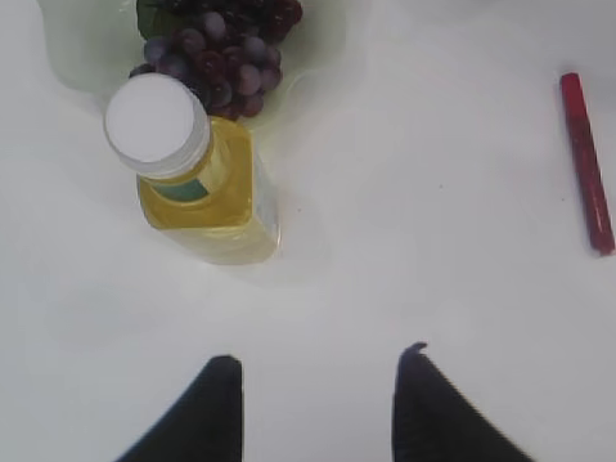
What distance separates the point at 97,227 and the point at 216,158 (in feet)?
0.669

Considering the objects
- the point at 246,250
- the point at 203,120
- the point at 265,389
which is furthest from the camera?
the point at 265,389

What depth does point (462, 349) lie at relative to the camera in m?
0.423

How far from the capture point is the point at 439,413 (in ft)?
0.308

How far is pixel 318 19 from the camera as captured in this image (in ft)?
1.464

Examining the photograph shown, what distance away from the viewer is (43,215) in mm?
464

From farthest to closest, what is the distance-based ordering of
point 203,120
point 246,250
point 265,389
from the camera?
point 265,389, point 246,250, point 203,120

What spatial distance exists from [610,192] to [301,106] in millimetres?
223

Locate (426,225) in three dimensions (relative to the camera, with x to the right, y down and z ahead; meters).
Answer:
(0.083, -0.004, 0.441)

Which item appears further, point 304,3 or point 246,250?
point 304,3

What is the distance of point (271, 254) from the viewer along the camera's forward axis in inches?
17.50

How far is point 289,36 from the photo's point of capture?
0.465 m

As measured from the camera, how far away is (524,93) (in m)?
0.456

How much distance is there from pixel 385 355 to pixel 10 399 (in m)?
0.259

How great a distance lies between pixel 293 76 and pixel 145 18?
0.353 ft

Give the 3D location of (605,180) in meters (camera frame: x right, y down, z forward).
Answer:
(0.204, -0.034, 0.439)

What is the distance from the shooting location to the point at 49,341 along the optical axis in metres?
0.445

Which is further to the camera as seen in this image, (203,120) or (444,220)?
(444,220)

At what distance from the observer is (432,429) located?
0.294 feet

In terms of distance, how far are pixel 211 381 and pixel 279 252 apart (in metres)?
0.339

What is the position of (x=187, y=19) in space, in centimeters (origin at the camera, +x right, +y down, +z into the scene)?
(-8.2, -14.2, 42.9)

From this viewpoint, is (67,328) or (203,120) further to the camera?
(67,328)

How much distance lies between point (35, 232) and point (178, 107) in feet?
0.846
